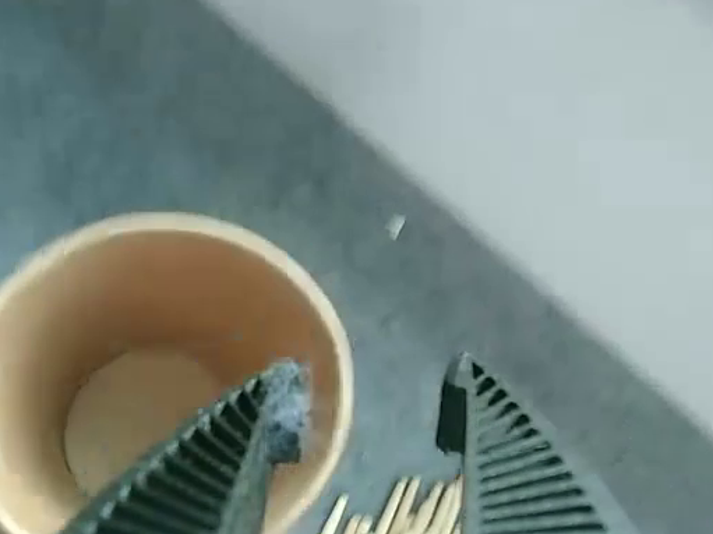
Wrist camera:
distance from camera to pixel (387, 236)? I need it in cm.
47.6cm
So how far away from us is pixel (316, 75) in this picture? I need it in cm.
48.2cm
Give me the range from the camera to pixel (46, 142). I need it in cm.
41.2cm
closest to cam between pixel (211, 106) and pixel (540, 55)?
pixel (540, 55)
Tell me if pixel (627, 269) is nearer to the camera than 20cm.
no
Tell me the distance from the viewpoint to pixel (664, 215). I need it in cm.
38.2cm
Tell me the distance between pixel (316, 75) and pixel (46, 142). I need it in cm.
19.9cm
